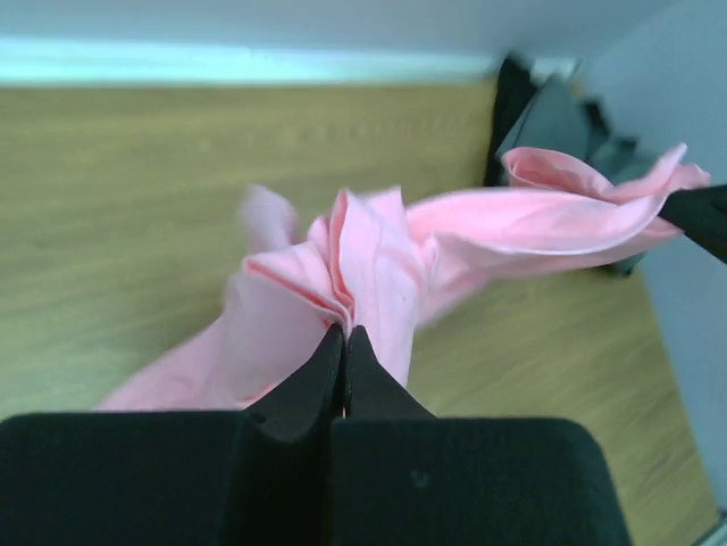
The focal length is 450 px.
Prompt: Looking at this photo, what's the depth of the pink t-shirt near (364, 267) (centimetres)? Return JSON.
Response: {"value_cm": 17.2}

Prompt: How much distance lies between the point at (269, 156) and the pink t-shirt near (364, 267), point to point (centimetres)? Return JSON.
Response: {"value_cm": 35.7}

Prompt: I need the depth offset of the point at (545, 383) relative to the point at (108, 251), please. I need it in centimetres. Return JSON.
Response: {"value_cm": 18.0}

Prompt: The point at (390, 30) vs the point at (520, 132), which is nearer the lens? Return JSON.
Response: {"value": "point at (390, 30)"}

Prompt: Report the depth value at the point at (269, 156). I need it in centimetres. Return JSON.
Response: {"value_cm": 48.8}

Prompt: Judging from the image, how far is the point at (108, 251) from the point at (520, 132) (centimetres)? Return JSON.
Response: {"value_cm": 50.8}

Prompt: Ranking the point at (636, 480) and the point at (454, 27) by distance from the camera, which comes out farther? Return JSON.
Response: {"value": "point at (636, 480)"}

